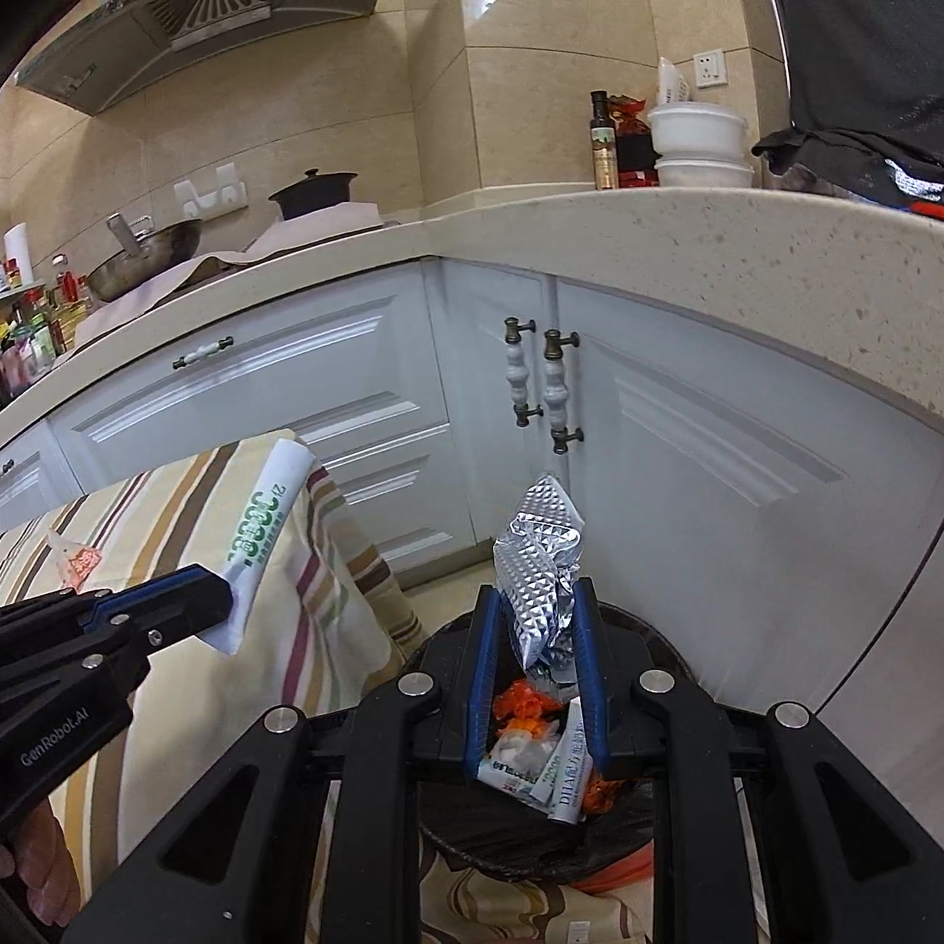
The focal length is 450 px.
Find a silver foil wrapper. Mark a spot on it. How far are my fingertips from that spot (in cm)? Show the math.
Where the fingertips would meet: at (537, 611), depth: about 12.9 cm
Silver foil wrapper: at (537, 549), depth: about 13.0 cm
Forward = object depth - fingertip depth = 13.0 - 12.9 = 0.1 cm
Right of the fingertips: about 0.0 cm
Down from the fingertips: about -1.9 cm
Straight-line distance = sqrt(forward^2 + right^2 + down^2) = sqrt(0.1^2 + 0.0^2 + (-1.9)^2) = 1.9 cm
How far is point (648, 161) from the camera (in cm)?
63.8
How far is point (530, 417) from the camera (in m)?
0.512
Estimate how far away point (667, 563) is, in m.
0.345
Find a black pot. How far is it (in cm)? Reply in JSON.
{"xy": [319, 192], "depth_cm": 69.3}
